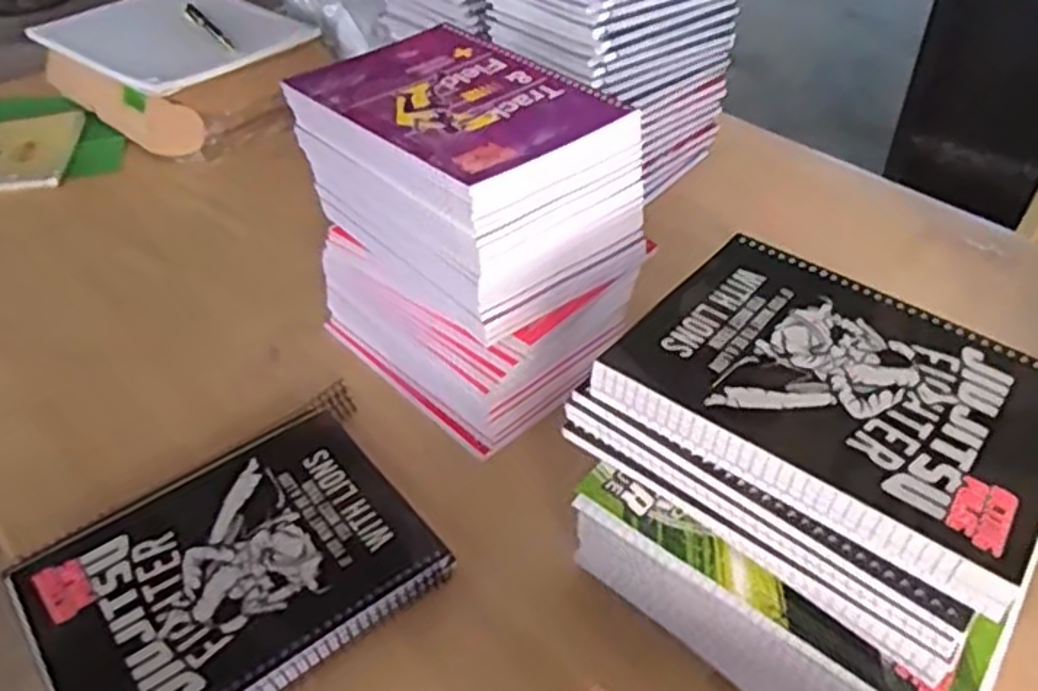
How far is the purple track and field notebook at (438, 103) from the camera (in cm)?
56.0
